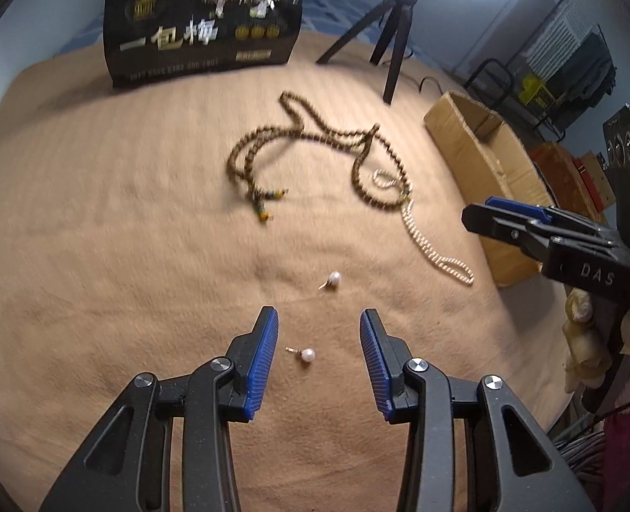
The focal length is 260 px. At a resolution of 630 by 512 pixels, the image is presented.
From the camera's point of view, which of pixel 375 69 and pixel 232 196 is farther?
pixel 375 69

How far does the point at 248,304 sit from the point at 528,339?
33.5cm

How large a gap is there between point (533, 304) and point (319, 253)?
0.316m

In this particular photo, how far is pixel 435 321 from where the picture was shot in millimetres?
205

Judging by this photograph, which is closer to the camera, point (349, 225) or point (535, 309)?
point (349, 225)

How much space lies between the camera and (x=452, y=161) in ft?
0.931

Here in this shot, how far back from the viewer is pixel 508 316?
0.239 meters

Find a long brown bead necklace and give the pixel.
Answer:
[311, 137]

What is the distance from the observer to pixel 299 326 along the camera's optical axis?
172mm

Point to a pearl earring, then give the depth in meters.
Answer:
[306, 355], 0.160 meters

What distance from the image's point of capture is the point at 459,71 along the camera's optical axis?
153.6 cm

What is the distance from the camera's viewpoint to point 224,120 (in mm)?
220

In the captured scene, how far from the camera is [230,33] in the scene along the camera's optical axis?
8.17 inches

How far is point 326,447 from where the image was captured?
5.67 inches

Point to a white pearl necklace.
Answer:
[424,247]

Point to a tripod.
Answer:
(395, 31)

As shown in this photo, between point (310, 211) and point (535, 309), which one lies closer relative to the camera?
point (310, 211)

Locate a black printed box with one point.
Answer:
(201, 31)

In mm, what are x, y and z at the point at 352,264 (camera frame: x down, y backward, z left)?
(6, -201, -29)

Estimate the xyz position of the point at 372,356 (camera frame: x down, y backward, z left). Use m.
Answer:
(0.037, -0.090, -0.021)

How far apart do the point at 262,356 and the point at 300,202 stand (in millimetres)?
144

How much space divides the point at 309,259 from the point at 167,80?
272 millimetres
